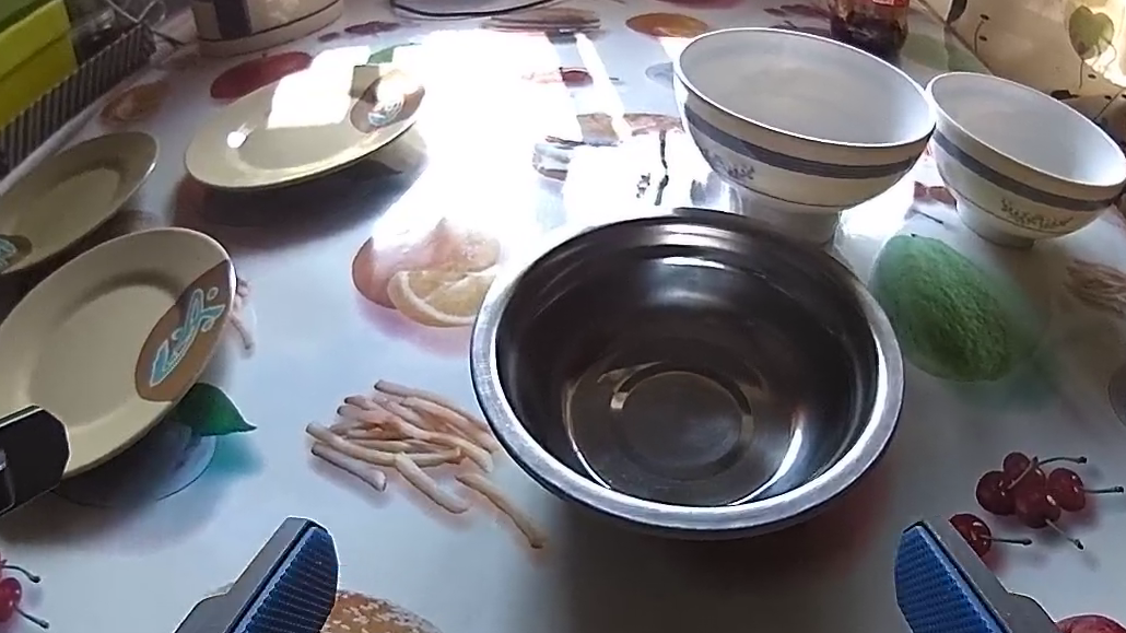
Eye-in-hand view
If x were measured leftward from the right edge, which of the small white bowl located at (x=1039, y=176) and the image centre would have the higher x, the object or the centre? The centre
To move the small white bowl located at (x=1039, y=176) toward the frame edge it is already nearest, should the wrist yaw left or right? Left
